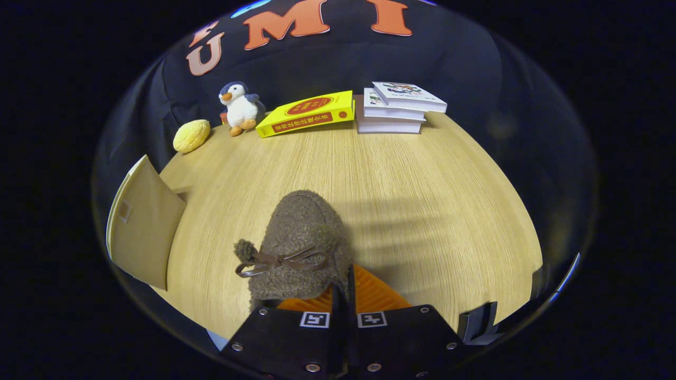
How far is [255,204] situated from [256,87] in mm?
667

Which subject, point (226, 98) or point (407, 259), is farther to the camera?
point (226, 98)

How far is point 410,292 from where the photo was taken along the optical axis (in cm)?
15.8

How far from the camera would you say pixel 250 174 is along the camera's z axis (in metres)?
0.32

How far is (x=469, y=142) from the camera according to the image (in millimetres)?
334

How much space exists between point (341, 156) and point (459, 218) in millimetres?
239

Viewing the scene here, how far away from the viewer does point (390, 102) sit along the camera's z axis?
32.3 centimetres

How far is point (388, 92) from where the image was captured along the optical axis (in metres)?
0.35

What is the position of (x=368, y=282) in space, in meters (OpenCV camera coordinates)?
(0.018, 0.073, 0.113)

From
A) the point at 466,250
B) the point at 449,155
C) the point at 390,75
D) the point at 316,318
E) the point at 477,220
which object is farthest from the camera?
the point at 390,75

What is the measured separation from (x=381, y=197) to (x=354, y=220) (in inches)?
2.23

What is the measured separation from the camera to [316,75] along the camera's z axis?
49.4cm

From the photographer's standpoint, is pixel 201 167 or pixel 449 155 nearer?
pixel 449 155

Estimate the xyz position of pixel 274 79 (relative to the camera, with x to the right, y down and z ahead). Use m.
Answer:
(-0.282, -0.553, 0.508)

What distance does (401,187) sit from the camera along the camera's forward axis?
0.26 metres

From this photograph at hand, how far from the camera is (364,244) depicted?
0.20 meters

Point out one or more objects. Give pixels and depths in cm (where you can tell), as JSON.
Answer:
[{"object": "small plush penguin", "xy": [241, 107], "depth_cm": 41.4}, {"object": "pale wooden tabletop", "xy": [412, 174], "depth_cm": 27.3}, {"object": "fuzzy brown fleece slipper-shoe", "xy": [301, 243]}, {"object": "beige plastic storage box", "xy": [142, 227]}, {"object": "thick yellow book", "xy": [306, 113], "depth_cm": 36.2}, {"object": "black cloth wall", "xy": [454, 58]}]

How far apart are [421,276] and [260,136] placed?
51.0cm
